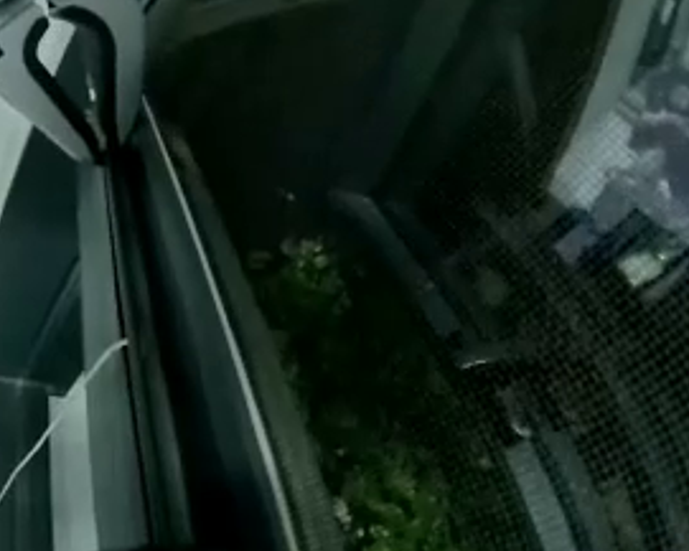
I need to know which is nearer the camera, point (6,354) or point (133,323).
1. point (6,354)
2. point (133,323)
2. point (133,323)
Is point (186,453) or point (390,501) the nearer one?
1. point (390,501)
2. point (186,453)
2. point (186,453)
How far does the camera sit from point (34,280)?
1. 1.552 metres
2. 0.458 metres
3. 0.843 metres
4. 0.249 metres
2. 0.458 metres
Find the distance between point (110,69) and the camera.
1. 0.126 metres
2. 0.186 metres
2. 0.186 metres
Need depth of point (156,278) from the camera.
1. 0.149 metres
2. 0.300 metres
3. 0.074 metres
1. 0.149 metres
